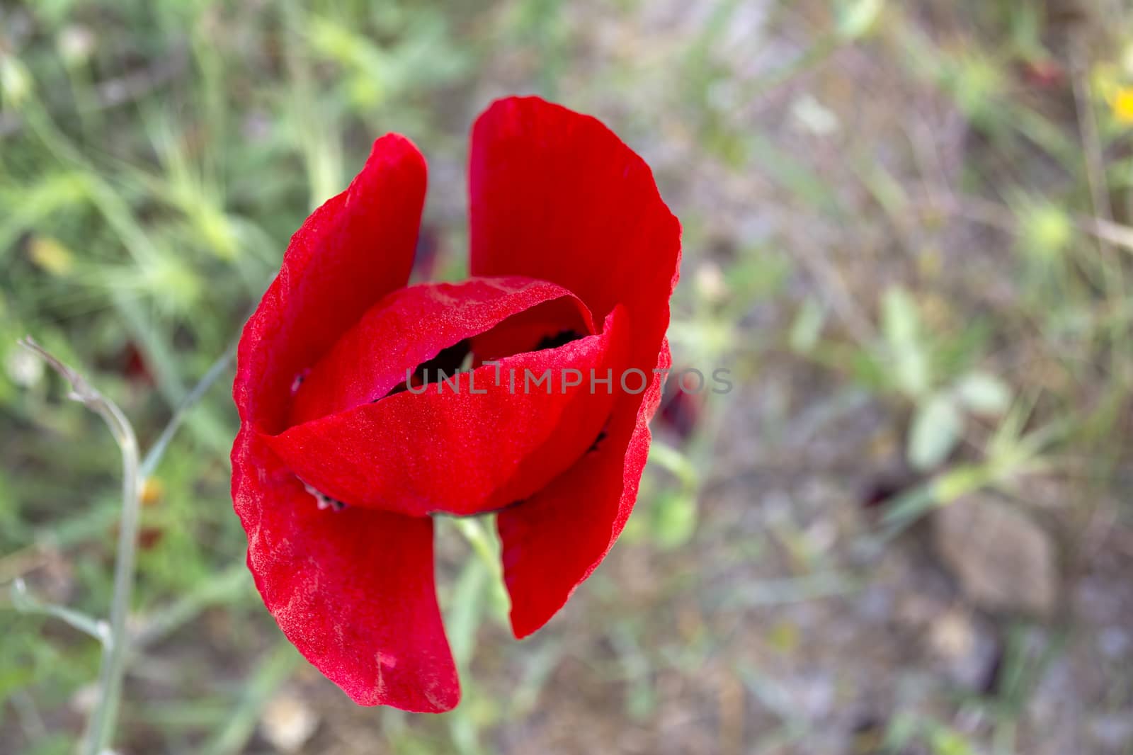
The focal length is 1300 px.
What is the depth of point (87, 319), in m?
0.26
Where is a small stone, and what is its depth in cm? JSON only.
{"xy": [997, 556], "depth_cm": 26.1}
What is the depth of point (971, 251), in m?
0.29
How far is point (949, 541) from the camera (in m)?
0.27
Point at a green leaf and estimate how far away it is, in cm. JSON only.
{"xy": [906, 341], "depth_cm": 24.7}
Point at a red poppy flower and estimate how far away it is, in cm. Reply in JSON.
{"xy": [473, 424], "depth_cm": 12.4}
